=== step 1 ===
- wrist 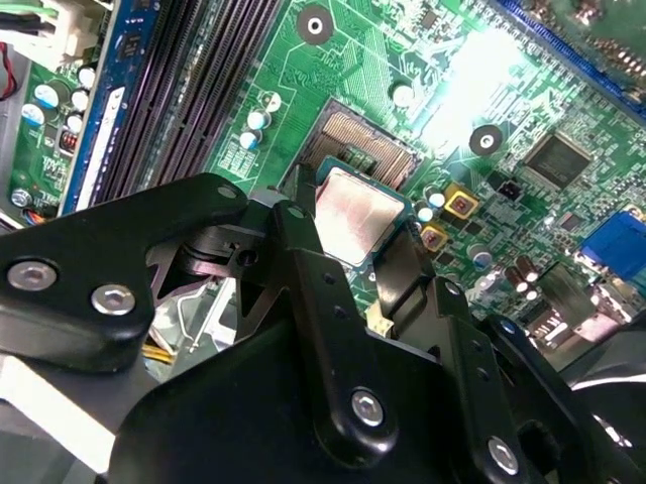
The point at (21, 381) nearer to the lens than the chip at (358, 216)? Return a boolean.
true
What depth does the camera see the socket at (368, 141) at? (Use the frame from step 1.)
15.0 cm
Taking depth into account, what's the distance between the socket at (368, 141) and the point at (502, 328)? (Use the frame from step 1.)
8.0 cm
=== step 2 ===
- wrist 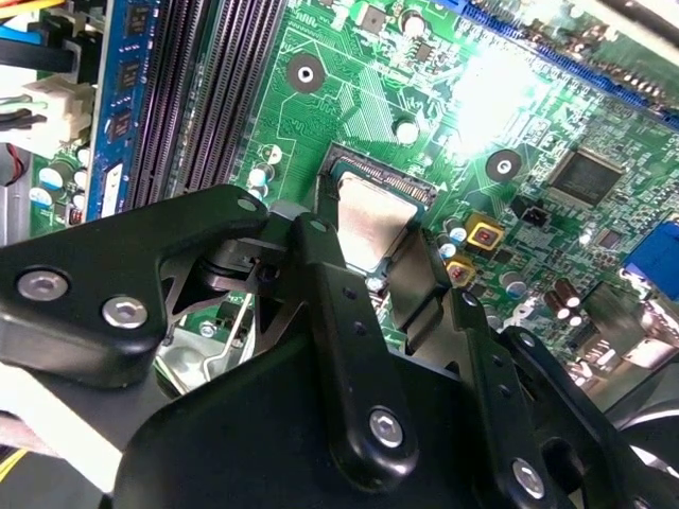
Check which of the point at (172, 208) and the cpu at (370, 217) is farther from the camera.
the cpu at (370, 217)
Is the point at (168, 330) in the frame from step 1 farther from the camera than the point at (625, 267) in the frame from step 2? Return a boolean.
true
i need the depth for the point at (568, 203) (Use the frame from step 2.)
15.5 cm
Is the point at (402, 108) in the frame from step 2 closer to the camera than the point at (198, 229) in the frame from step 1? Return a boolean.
false
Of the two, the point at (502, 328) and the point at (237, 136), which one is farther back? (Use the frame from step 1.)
the point at (237, 136)
